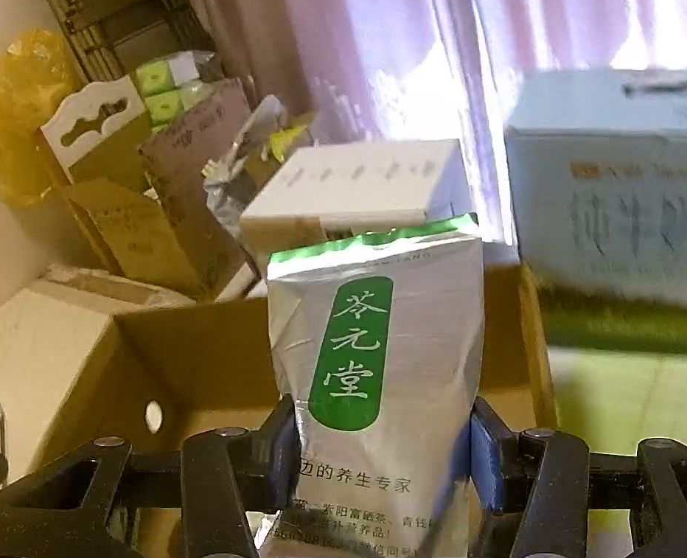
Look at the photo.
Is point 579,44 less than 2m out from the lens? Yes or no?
yes
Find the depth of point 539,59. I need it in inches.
46.7in
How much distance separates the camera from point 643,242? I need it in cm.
32.8cm
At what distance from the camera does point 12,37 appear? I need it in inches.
51.2in
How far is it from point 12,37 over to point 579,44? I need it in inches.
60.7in
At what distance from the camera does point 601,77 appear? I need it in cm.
35.1cm
